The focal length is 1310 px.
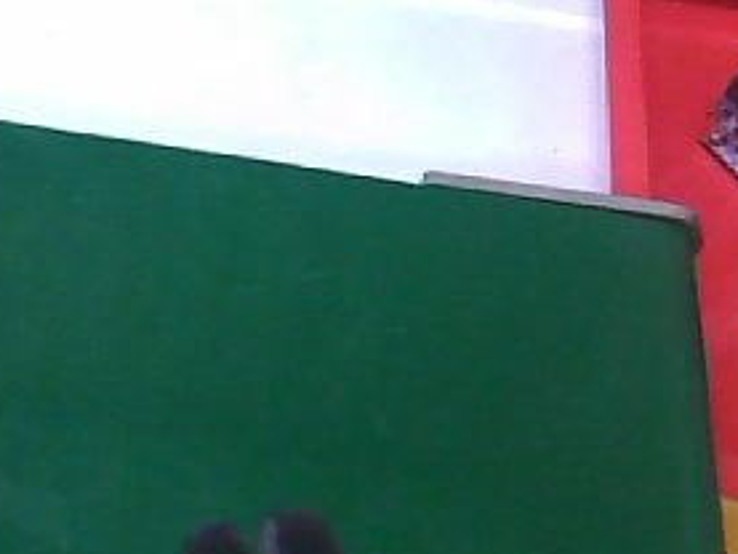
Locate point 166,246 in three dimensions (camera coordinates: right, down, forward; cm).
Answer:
(-5.3, -0.8, 33.9)

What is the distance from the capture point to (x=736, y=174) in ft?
1.572

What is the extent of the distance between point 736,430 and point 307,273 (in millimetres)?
156

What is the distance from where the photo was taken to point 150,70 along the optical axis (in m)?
0.467

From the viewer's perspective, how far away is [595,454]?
0.326 metres

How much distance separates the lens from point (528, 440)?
12.78 inches

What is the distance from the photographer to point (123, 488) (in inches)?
11.76

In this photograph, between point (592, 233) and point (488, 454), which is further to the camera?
point (592, 233)

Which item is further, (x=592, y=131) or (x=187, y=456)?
(x=592, y=131)

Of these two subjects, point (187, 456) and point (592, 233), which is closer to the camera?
point (187, 456)

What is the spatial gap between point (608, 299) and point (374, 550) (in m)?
0.098

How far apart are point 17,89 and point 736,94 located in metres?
0.248

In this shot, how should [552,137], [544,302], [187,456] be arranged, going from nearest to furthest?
[187,456]
[544,302]
[552,137]

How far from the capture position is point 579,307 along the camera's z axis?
350 mm

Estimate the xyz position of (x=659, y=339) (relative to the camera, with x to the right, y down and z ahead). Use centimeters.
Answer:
(7.4, 1.6, 34.8)

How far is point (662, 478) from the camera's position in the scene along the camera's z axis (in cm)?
32.5

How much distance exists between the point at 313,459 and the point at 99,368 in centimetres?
5.6

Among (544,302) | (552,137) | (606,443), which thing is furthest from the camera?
(552,137)

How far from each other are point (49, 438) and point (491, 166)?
0.708 ft

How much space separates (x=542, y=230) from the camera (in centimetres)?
36.2

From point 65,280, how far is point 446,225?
0.340 feet

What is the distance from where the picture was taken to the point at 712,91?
503mm

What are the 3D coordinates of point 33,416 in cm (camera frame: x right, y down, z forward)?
(-7.9, 3.3, 30.5)
